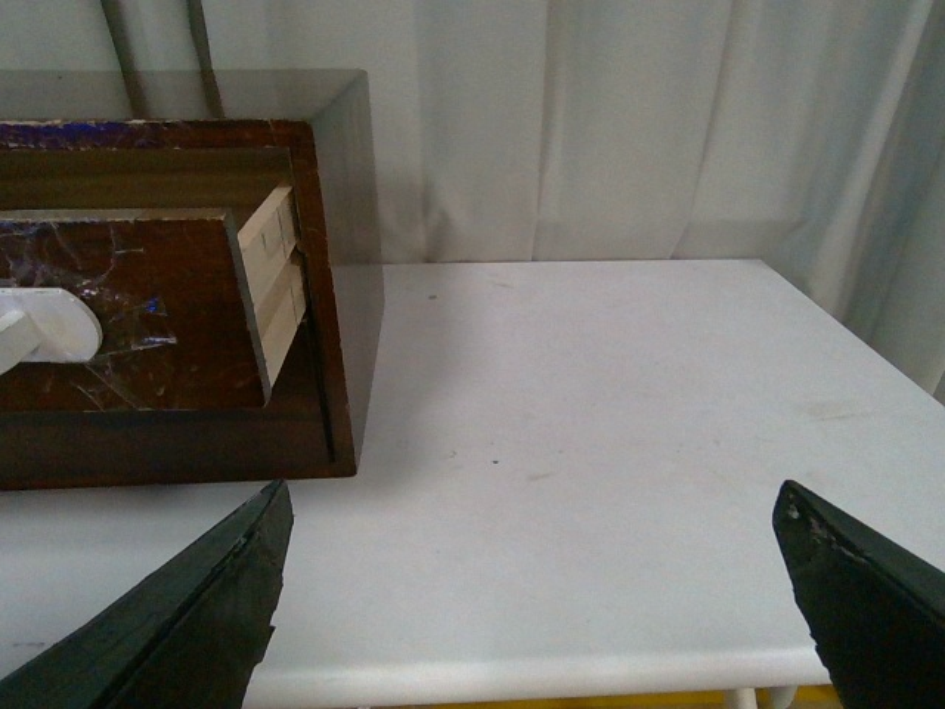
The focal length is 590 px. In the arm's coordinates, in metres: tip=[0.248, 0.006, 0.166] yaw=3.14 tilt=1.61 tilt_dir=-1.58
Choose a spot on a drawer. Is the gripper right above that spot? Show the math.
Drawer: at (135, 316)
Where the gripper would land: below the picture
Error right in the picture ≈ -0.130 m
Error up in the picture ≈ 0.115 m
Picture right, in the arm's axes = (cos(yaw), sin(yaw)) = (cos(3.14), sin(3.14)) = (-1.000, 0.002)
Picture up, in the arm's axes = (-sin(yaw), cos(yaw)) = (-0.002, -1.000)
Move = error right * picture right + error up * picture up = -0.130 * (-1.000, 0.002) + 0.115 * (-0.002, -1.000) = (0.130, -0.115) m
Target = tip + move = (0.248, 0.006) + (0.130, -0.115) = (0.378, -0.109) m
Length of the move = sqrt(0.130^2 + (-0.115)^2) = 0.174 m
Lined up (within 0.02 m)? 0.174 >= 0.02, so no
